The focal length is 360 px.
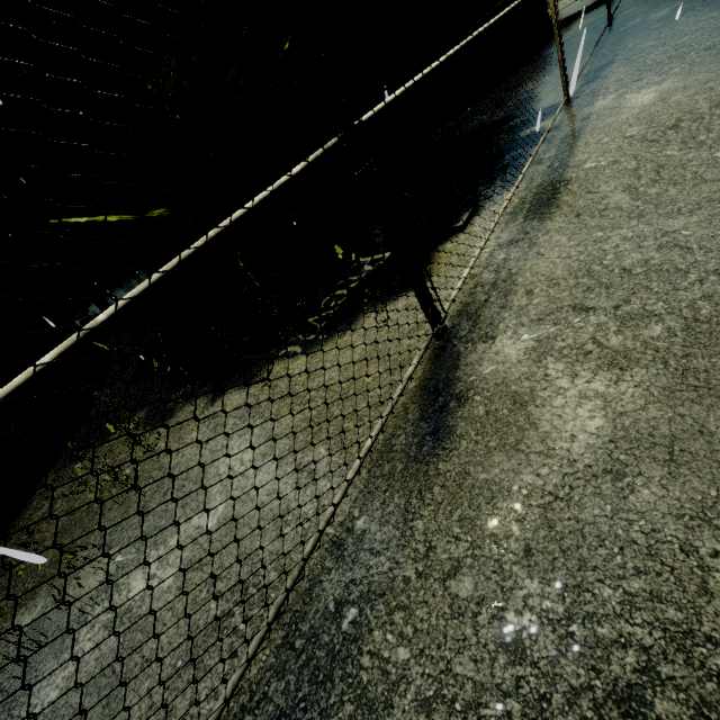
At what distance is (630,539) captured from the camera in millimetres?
1352

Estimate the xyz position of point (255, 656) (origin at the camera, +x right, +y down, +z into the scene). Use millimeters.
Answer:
(-456, 1299, 1578)

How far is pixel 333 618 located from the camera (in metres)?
1.62

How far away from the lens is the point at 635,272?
2373 mm

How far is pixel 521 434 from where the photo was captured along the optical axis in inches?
72.8

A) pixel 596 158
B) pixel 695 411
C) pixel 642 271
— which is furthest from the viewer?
pixel 596 158

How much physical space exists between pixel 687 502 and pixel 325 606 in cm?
156

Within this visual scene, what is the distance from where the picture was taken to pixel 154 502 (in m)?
2.98

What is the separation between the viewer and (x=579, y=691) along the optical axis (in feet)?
3.76

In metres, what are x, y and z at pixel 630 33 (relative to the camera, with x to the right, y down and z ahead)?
(5.03, -6.07, 6.69)

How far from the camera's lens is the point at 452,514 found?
171 cm

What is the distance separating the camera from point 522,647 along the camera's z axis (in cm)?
128

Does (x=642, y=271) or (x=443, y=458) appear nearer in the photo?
(x=443, y=458)

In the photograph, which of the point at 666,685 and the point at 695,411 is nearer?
the point at 666,685

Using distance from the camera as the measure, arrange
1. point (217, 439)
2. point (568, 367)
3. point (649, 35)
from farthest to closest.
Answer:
point (649, 35), point (217, 439), point (568, 367)

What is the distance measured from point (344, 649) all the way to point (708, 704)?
3.90 feet

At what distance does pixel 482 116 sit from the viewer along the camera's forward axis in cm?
761

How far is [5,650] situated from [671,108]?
7.49 metres

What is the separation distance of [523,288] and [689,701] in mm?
2293

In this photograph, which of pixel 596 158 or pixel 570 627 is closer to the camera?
pixel 570 627

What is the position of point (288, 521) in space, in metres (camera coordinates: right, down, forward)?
(-0.43, 0.97, 2.15)

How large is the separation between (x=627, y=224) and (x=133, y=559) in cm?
455

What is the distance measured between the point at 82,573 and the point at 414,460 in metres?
2.75
